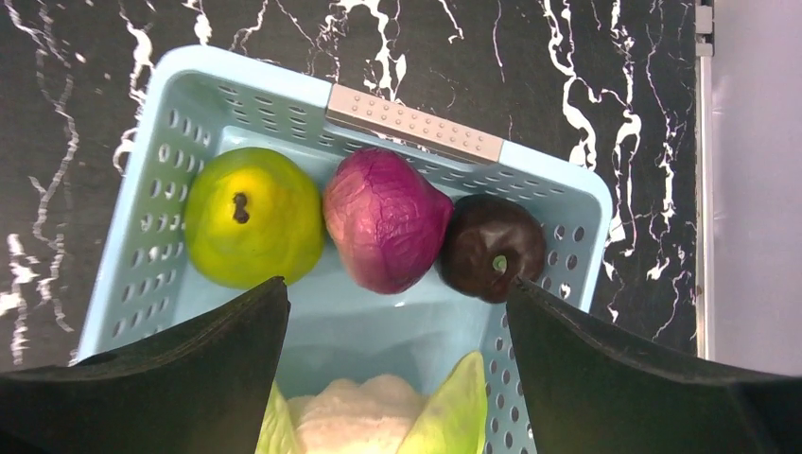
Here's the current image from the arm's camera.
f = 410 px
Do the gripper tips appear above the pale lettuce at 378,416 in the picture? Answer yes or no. Yes
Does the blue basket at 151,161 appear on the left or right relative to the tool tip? left
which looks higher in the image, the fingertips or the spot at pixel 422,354 The fingertips
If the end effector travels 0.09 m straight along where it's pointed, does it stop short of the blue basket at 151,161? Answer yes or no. No
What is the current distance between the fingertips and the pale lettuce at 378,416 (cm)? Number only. 7.4
